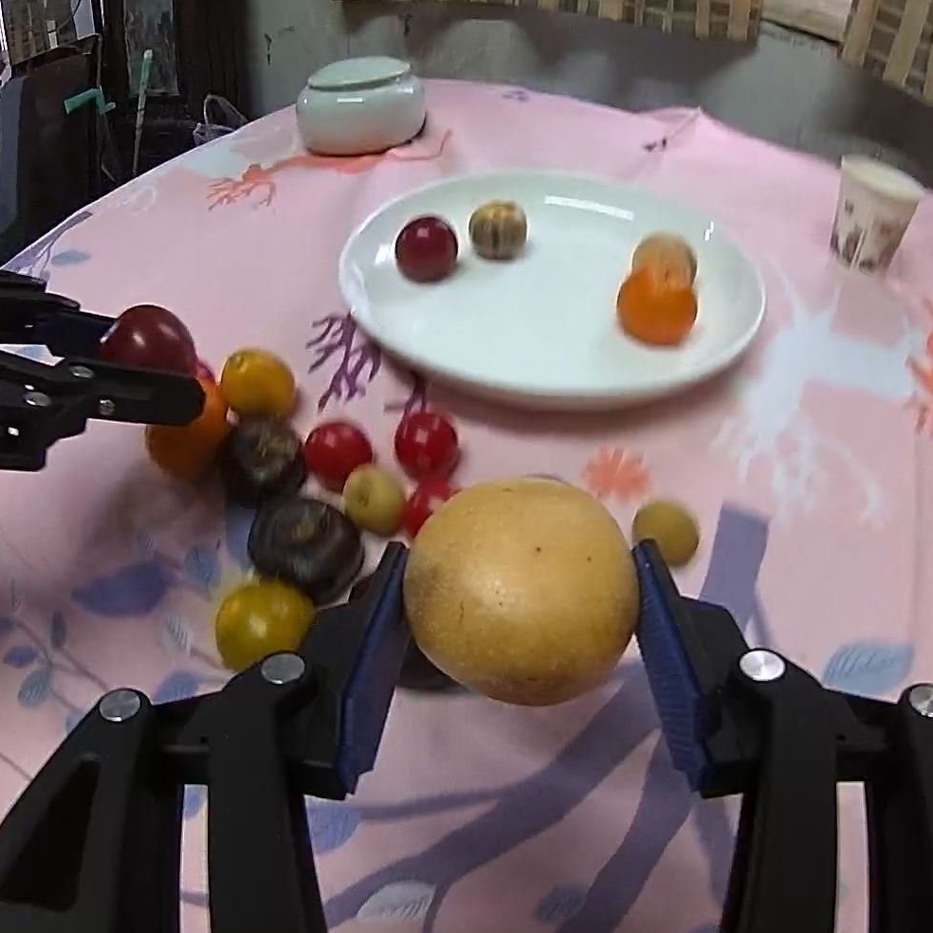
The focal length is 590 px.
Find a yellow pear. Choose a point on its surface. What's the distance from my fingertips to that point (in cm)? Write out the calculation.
Where the fingertips would meet: at (529, 569), depth ≈ 12.9 cm
Yellow pear: at (521, 592), depth ≈ 9.3 cm
Ahead = object depth - fingertip depth = 9.3 - 12.9 = -3.6 cm
Right of the fingertips ≈ -0.2 cm
Down from the fingertips ≈ -0.6 cm
Straight-line distance = √(ahead² + right² + down²) = √((-3.6)² + (-0.2)² + (-0.6)²) = 3.7 cm
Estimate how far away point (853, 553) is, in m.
0.224
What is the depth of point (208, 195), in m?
0.453
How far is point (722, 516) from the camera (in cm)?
24.2
